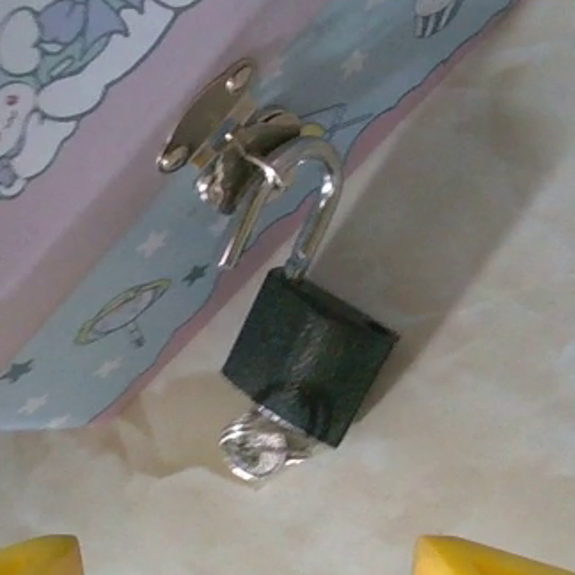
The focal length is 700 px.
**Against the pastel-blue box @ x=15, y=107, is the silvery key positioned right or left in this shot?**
right

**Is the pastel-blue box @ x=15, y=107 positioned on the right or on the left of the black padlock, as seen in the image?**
left

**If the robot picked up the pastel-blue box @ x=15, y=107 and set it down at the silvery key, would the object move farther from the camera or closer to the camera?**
farther

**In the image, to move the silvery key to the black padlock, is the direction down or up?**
up

